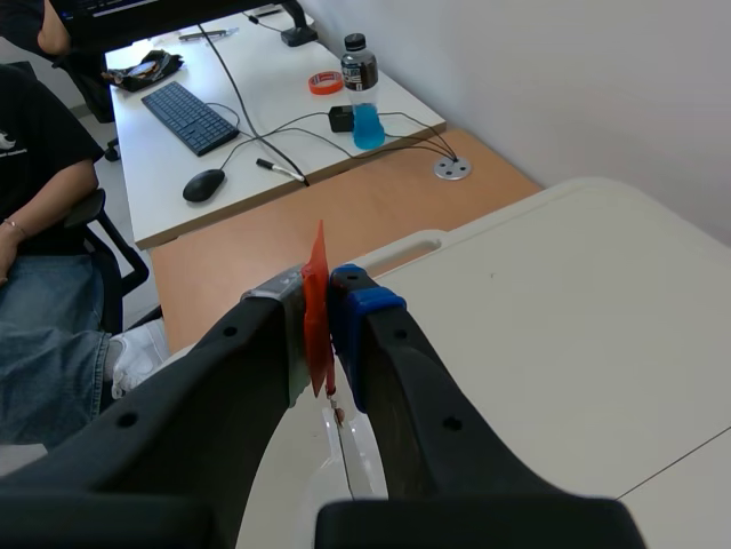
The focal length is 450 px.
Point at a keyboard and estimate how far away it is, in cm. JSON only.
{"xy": [197, 125], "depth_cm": 109.9}
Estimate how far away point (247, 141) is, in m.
1.043
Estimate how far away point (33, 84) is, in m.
1.055
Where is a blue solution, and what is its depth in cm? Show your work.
Position in the image: (369, 134)
Opposite edges: (370, 104), (370, 149)
Span in pixels = 149 − 104 = 45 px
Real span ≈ 9.1 cm
Distance = focal length × real span ÷ span in pixels = 450 × 9.1 ÷ 45 = 91.0 cm
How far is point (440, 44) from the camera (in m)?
0.920
